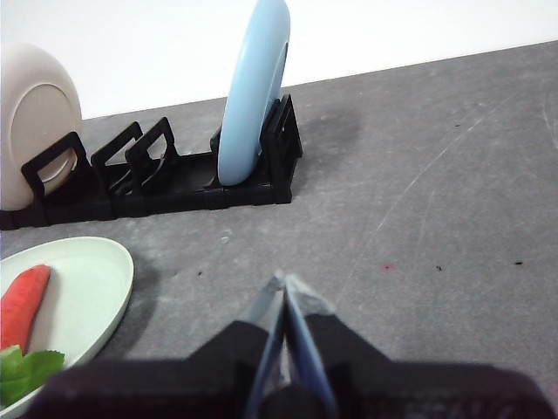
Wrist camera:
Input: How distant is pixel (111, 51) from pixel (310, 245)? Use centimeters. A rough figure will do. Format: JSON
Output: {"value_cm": 66}
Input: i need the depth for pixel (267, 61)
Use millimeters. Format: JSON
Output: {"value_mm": 330}
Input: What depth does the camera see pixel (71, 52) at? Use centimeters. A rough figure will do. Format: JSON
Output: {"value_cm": 79}
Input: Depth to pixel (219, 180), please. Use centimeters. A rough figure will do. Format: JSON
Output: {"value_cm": 40}
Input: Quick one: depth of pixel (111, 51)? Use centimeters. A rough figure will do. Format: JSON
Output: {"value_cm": 77}
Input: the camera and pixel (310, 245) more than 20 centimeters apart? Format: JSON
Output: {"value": true}
